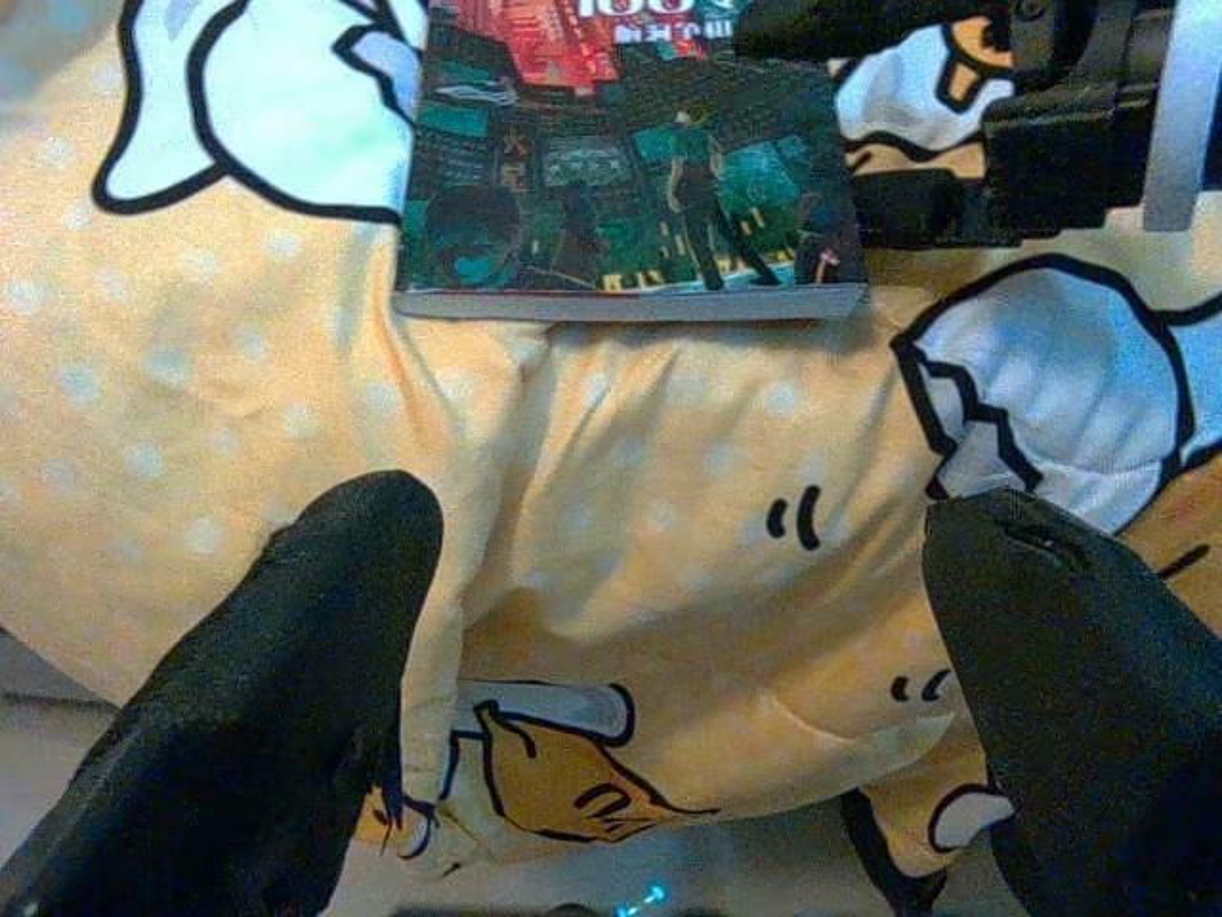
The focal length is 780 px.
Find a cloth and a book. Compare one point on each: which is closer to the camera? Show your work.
Cloth: at (676, 629), depth ≈ 30.7 cm
Book: at (613, 170), depth ≈ 25.7 cm
Compare the depths: 25.7 < 30.7
Answer: book
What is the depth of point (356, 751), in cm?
7.5
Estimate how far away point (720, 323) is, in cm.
25.3
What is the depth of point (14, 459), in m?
0.24
